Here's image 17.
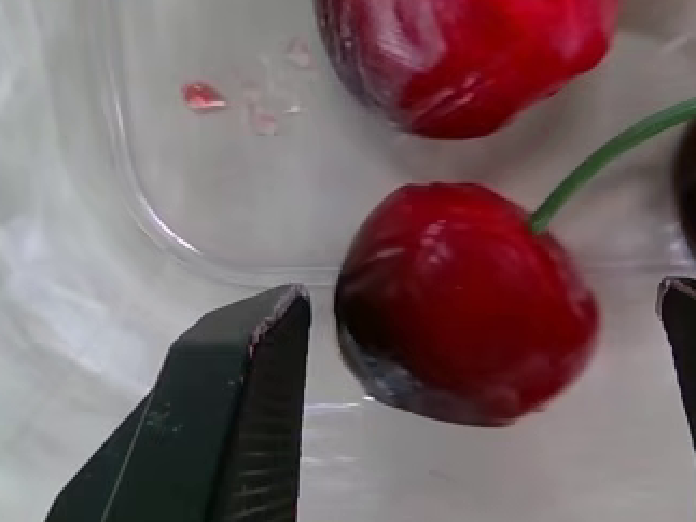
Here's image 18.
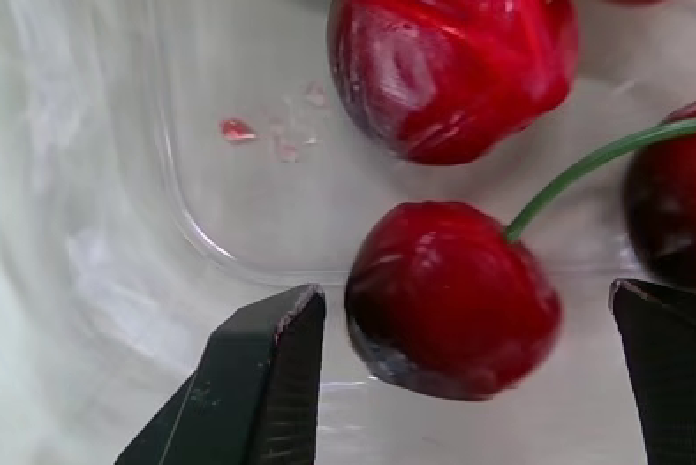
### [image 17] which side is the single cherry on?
Right.

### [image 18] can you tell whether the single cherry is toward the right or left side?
Right.

